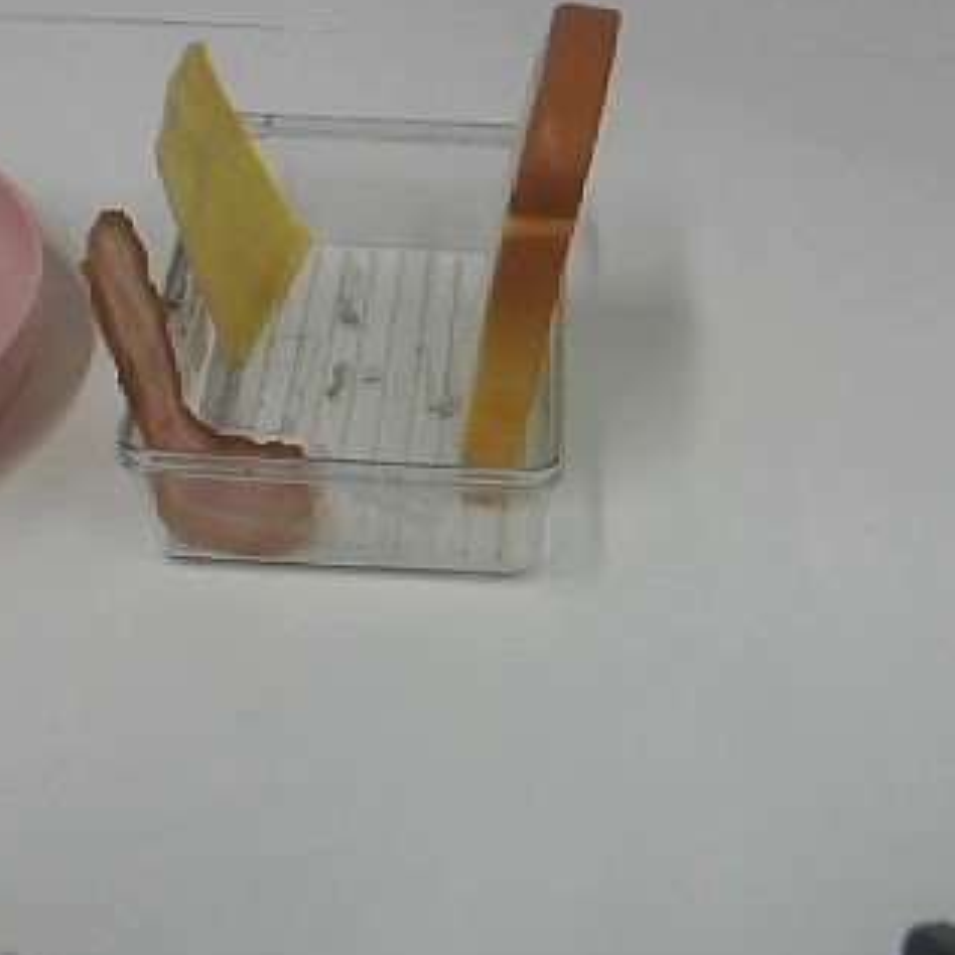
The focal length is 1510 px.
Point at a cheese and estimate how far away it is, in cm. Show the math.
Location: (231, 234)
Endpoints: (173, 74), (274, 310)
Span in the image = √((274 − 173)² + (310 − 74)²) = 257 px
True span ≈ 8.8 cm
Distance = focal length × true span ÷ span in the image = 1510 × 8.8 ÷ 257 = 51.7 cm
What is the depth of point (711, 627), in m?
0.464
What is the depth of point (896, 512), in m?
0.495
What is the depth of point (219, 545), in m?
0.472
